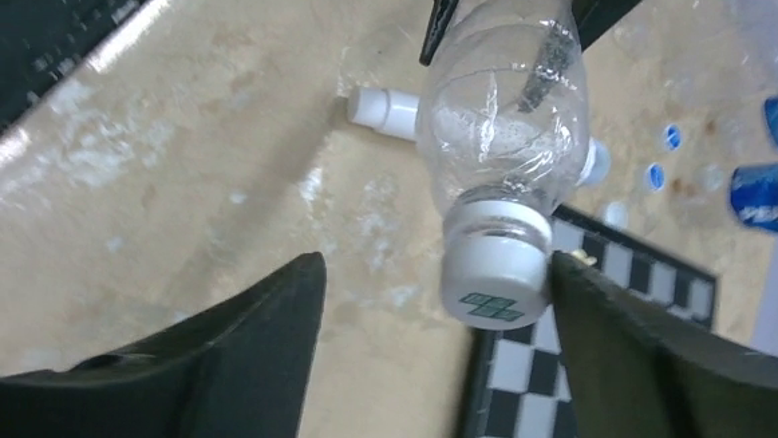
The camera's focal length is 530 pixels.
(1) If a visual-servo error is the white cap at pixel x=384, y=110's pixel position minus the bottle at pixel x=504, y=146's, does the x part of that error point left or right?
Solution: Left.
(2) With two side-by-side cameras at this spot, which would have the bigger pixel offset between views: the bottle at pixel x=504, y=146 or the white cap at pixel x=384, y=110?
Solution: The bottle.
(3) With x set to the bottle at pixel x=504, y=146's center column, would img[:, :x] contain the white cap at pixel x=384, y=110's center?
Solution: Yes.
